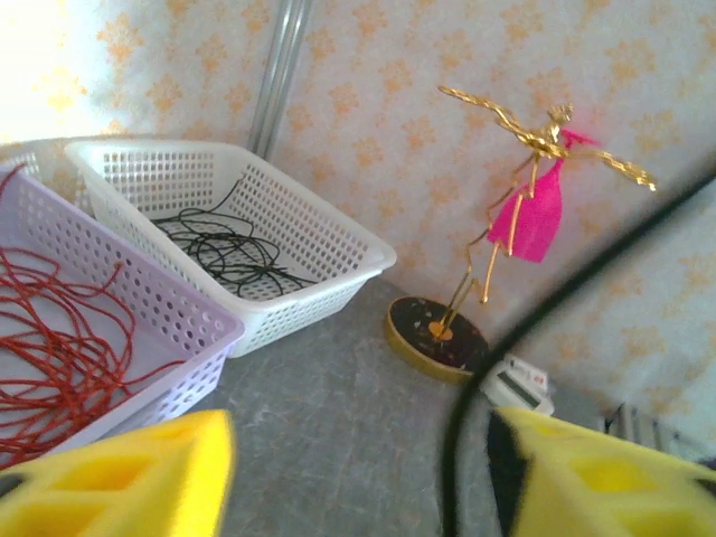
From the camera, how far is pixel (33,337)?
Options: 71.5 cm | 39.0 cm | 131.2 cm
39.0 cm
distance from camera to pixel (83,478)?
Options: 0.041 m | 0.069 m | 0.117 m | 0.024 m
0.069 m
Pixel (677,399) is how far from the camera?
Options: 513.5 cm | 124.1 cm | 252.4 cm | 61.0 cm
61.0 cm
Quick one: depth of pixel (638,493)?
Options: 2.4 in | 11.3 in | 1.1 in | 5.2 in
2.4 in
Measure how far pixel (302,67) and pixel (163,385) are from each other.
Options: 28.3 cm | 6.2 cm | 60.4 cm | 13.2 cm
60.4 cm
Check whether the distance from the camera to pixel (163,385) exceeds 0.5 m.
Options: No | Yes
No
